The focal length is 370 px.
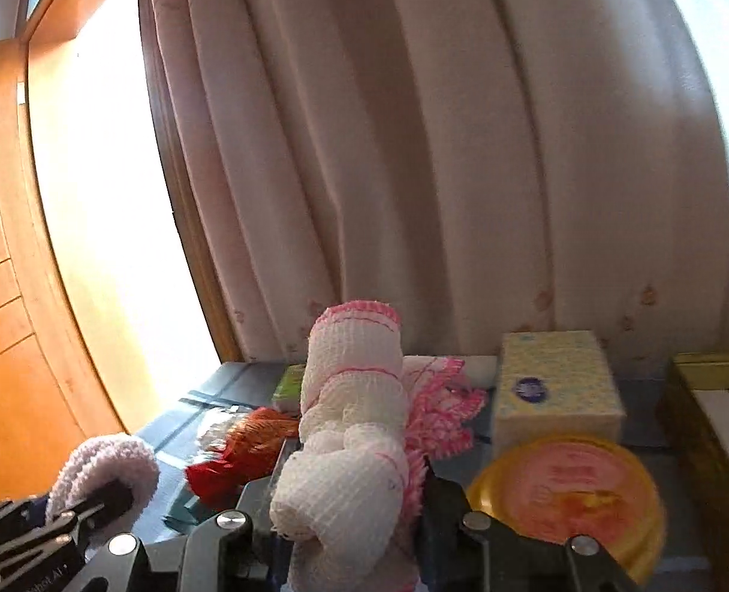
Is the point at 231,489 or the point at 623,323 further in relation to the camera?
the point at 623,323

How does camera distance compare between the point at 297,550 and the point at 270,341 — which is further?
the point at 270,341

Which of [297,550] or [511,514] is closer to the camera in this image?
[297,550]

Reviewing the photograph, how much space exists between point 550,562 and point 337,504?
0.166 feet

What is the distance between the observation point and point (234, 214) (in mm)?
384

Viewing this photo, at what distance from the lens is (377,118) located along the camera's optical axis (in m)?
0.304

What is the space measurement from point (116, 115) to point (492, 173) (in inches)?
43.41

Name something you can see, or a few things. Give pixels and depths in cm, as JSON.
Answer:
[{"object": "red pouch", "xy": [238, 452], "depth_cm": 25.3}, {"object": "round yellow tin", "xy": [568, 494], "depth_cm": 14.3}, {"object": "curtain", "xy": [436, 153], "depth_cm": 29.4}, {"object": "tissue box", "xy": [556, 392], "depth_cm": 22.2}]

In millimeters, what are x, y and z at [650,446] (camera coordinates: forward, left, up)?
(208, -229, -106)

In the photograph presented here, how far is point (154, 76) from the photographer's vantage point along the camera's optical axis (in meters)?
0.431

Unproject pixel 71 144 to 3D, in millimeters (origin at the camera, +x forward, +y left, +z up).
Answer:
(868, 955, 561)

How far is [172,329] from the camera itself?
115.0 cm

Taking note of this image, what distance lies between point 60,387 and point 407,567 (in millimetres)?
1244

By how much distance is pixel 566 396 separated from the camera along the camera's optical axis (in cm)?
21.5

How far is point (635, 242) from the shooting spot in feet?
0.841

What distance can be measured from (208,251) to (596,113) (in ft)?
1.658

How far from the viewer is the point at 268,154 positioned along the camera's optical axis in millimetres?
351

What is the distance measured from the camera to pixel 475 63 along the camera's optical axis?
24.9cm
